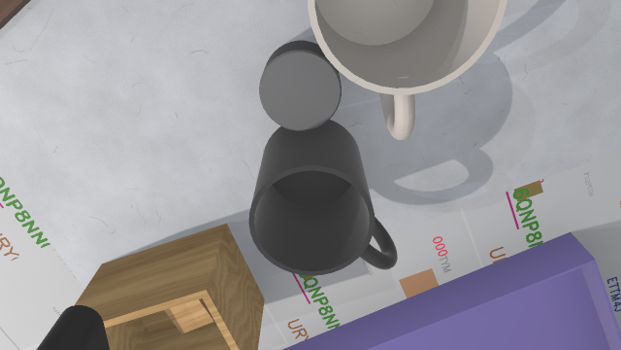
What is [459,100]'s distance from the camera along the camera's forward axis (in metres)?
0.334

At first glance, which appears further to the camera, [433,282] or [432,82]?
[433,282]

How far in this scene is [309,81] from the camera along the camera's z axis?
0.963 ft

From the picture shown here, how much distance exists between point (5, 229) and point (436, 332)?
1.133 ft

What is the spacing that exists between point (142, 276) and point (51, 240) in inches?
3.52

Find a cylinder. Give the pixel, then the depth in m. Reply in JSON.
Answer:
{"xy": [300, 87], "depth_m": 0.295}

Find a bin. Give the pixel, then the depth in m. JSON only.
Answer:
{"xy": [176, 283], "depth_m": 0.319}

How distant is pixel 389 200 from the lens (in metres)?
0.365

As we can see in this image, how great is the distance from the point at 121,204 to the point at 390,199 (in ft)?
0.645

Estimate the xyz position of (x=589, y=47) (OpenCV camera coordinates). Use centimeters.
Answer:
(17.8, -8.1, 31.9)

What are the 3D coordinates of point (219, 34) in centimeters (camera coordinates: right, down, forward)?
(-5.7, -8.9, 31.6)

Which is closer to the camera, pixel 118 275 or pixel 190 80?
pixel 190 80

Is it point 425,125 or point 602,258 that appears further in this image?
point 602,258

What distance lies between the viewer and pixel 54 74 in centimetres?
32.7

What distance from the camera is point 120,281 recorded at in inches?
13.74

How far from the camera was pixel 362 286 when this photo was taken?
39.6cm

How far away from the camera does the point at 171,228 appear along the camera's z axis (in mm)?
374

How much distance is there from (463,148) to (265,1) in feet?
0.542

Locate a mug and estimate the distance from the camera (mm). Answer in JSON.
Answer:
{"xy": [404, 46], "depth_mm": 293}

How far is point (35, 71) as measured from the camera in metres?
0.326
